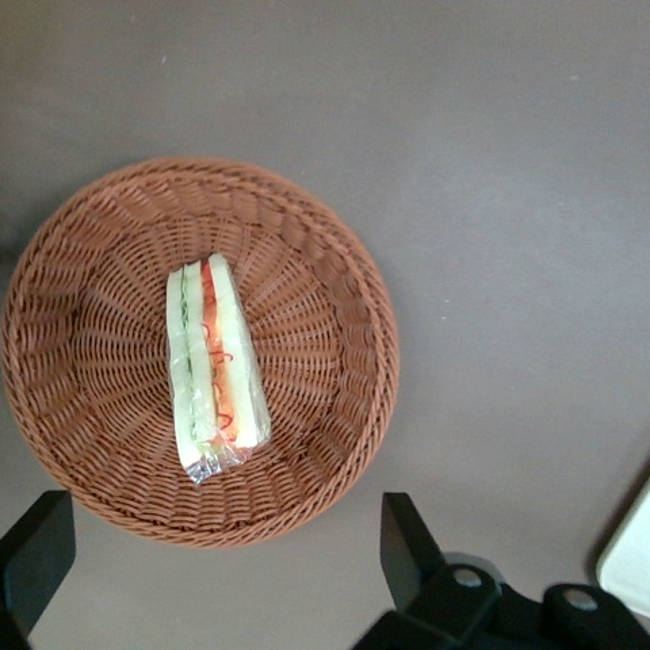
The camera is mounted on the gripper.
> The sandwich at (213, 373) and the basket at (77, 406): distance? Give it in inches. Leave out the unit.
6.2
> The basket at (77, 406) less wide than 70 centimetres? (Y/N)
Y.
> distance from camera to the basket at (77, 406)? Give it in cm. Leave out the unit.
43.2
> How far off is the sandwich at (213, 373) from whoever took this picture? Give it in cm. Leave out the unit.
34.0
